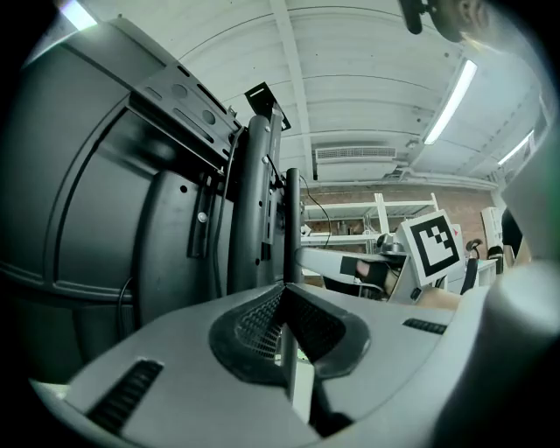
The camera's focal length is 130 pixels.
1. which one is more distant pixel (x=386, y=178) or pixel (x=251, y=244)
The farther one is pixel (x=386, y=178).
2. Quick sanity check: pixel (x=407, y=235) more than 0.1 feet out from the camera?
yes
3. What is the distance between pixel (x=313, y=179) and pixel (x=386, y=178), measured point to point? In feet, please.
They're about 4.8 feet apart.
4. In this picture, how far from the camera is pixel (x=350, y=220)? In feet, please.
Its depth is about 7.4 feet.
